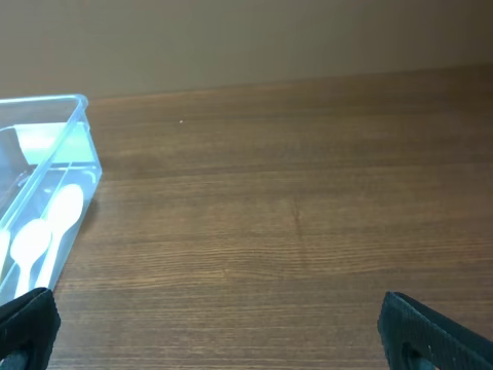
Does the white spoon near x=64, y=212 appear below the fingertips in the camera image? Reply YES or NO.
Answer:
NO
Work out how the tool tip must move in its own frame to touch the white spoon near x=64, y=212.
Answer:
165 mm left, 103 mm down, 236 mm forward
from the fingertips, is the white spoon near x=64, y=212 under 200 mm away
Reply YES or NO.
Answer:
NO
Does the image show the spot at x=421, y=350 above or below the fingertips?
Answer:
below
